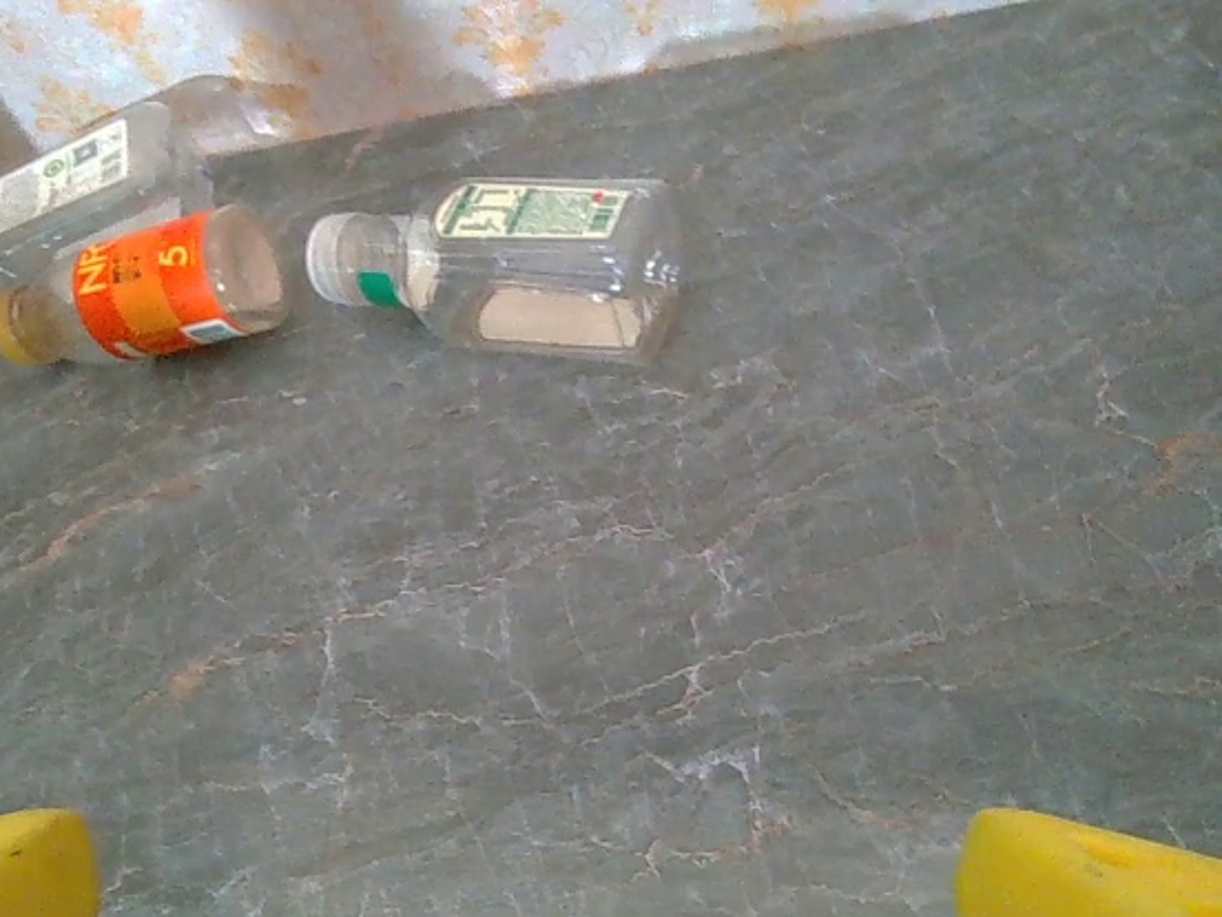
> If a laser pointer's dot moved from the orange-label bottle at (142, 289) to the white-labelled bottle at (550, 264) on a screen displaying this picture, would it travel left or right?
Right.
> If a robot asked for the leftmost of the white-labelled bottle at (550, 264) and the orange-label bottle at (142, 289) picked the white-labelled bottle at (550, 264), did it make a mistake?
Yes.
